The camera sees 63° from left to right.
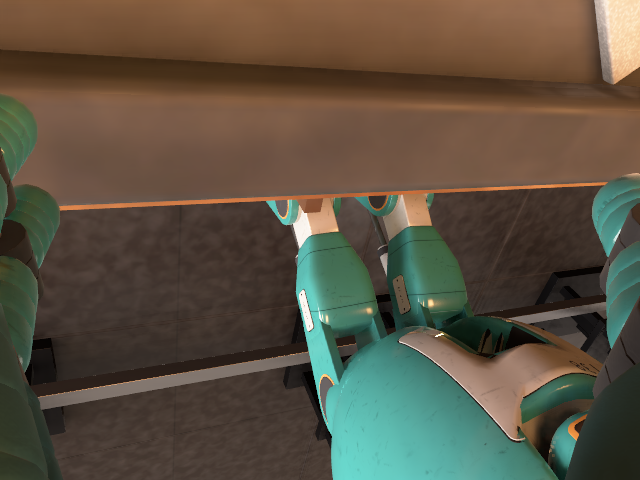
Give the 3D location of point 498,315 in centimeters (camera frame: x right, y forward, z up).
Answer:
(61.6, 180.3, -26.1)

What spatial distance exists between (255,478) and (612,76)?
2.404 meters

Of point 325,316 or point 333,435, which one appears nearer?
point 333,435

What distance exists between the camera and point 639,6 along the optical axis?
0.304 meters

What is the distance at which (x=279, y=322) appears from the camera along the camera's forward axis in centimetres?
178.8

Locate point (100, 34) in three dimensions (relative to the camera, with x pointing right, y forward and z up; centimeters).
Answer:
(-9.3, 22.2, 8.7)

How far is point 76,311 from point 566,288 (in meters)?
1.893

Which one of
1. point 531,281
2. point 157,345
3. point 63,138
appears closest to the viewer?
point 63,138

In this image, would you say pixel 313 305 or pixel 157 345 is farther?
pixel 157 345

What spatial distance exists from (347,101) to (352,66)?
38 millimetres

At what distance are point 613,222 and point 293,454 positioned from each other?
2.453 metres

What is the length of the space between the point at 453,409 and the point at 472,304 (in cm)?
166.5

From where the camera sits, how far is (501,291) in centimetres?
216.3

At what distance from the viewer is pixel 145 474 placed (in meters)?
2.044

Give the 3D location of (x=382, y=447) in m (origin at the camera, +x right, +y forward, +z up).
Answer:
(0.070, 0.582, -0.231)

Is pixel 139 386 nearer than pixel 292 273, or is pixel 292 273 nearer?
pixel 139 386

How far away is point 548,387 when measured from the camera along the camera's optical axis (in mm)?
548

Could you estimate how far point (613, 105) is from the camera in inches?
12.40

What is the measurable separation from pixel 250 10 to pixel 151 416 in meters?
1.853

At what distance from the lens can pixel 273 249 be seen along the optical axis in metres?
1.579

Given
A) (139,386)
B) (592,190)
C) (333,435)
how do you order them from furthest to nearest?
1. (592,190)
2. (139,386)
3. (333,435)

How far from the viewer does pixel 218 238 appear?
4.857ft

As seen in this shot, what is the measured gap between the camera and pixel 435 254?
0.934m
